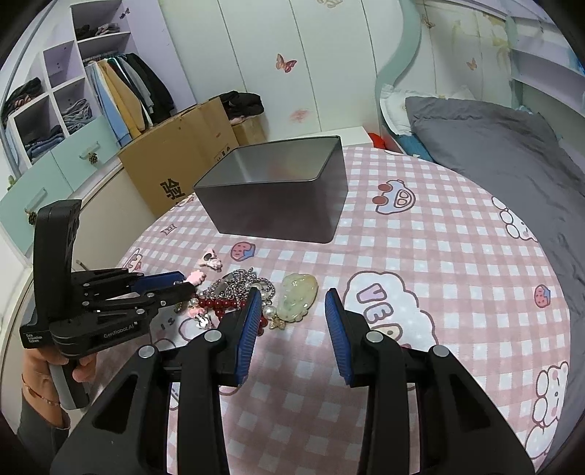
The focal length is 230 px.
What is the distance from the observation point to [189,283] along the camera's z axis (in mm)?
199

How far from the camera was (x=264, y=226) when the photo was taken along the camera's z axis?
22.2cm

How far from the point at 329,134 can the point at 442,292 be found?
51.06 inches

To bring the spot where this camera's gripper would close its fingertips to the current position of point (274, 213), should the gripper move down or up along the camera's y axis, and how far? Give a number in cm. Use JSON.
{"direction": "up", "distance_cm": 5.8}

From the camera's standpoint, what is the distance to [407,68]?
91.4 cm

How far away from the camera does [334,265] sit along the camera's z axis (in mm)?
187

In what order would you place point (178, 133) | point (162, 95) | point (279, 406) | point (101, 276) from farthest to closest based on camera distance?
point (162, 95) > point (178, 133) > point (101, 276) > point (279, 406)

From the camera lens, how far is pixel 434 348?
0.065 m

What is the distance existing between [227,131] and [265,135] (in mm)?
482

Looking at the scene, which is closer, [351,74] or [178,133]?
[178,133]

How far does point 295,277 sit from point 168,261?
0.561 ft

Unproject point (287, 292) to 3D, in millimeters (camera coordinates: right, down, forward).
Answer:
(-3, 43, 177)

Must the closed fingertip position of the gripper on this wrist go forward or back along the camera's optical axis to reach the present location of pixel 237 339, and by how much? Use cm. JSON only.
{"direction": "back", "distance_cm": 5.1}

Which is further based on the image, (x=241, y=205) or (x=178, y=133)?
(x=178, y=133)

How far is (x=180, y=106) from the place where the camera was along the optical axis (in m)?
1.138

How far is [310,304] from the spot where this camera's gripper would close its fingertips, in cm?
4.1

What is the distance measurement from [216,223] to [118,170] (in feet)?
3.067

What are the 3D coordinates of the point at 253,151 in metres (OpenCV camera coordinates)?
(-0.044, -0.100, 0.247)

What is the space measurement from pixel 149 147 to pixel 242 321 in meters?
0.911

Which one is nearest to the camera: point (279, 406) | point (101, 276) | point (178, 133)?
point (279, 406)

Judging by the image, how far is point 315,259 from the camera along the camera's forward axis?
19.7 cm

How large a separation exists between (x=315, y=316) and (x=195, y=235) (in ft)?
0.629

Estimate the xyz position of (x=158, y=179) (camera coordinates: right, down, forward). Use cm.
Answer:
(-57.3, -25.3, 82.7)

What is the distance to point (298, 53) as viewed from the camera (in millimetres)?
965

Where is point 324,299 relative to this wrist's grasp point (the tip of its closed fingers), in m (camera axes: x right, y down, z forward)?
(0.024, 0.010, 0.038)

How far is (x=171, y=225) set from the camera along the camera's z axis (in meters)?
0.312
